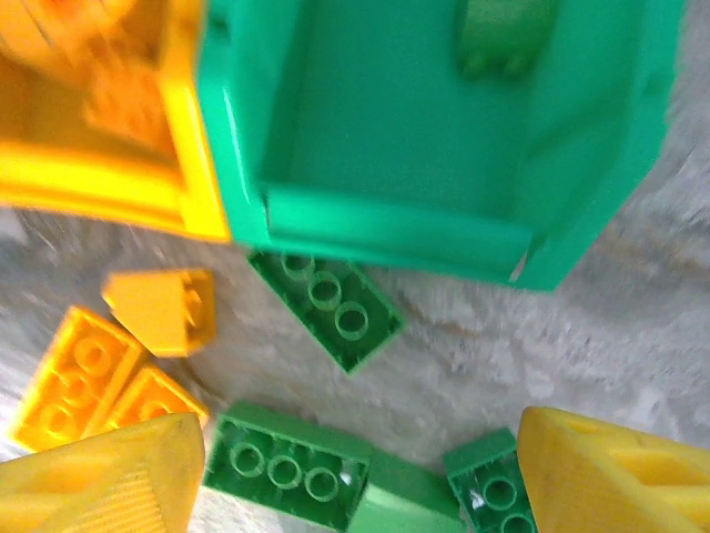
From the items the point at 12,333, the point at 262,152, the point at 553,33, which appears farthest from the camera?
the point at 12,333

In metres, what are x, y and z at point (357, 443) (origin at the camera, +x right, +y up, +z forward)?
(0.001, -0.076, 0.186)

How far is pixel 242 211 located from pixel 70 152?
0.067m

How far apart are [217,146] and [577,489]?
0.394ft

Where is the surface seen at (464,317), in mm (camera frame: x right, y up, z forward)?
(47, -22, 189)

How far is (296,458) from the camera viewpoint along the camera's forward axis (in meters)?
0.175

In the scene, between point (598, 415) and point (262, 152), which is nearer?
point (262, 152)

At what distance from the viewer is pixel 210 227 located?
157 mm

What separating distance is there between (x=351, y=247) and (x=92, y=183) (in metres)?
0.097

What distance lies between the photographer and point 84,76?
0.177m

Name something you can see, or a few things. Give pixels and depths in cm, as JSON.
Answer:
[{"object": "green bin", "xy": [444, 122], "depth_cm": 18.5}]

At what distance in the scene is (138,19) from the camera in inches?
6.80

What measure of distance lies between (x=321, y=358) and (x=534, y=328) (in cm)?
9.4

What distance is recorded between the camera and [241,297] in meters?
0.196

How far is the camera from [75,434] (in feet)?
0.595

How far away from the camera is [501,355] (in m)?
0.189

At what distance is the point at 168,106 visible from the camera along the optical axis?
0.120m

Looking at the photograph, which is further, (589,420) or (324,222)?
(324,222)
